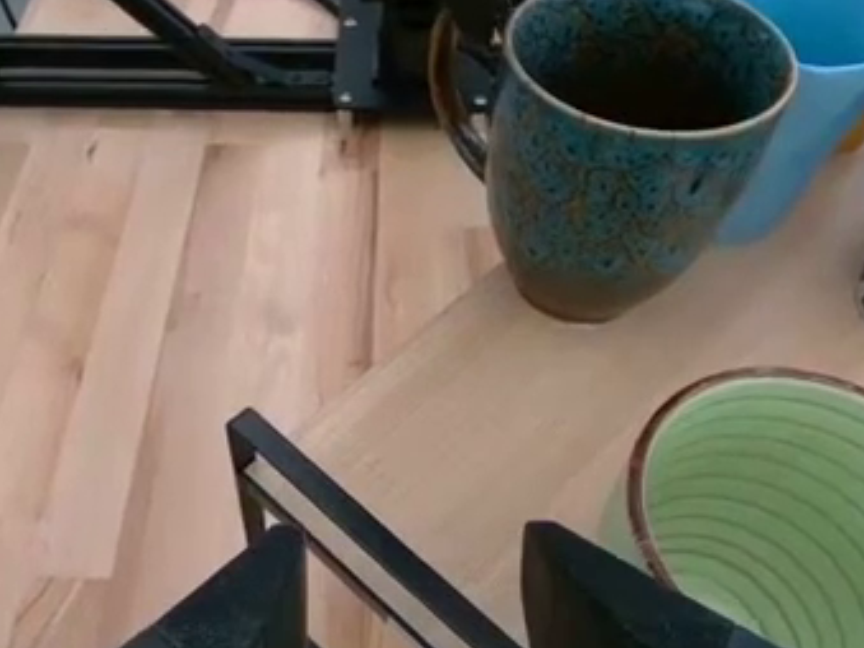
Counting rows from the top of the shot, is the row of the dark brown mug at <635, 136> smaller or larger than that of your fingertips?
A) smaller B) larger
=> A
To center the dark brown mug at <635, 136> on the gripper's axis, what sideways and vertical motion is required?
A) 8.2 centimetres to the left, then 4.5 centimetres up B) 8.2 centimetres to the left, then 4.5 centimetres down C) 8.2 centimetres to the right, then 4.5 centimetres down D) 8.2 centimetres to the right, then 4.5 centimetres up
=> D
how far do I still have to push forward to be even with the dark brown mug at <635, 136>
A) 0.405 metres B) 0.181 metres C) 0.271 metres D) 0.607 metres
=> B
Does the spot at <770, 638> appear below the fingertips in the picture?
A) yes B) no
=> A
